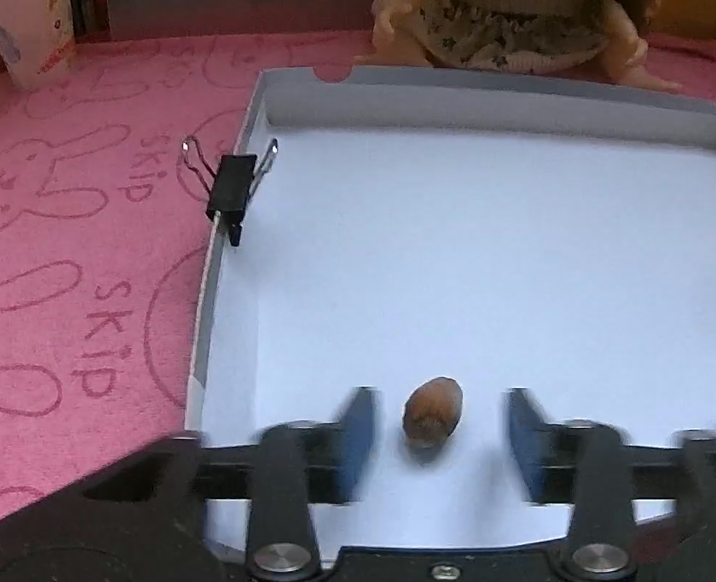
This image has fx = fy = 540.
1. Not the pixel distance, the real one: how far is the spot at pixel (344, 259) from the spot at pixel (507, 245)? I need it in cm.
7.2
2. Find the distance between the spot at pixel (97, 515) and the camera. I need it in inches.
2.7
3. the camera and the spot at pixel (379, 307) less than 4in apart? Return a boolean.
False
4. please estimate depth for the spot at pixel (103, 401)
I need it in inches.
7.3
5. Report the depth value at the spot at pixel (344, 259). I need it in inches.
8.8
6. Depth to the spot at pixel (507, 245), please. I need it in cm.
23.3
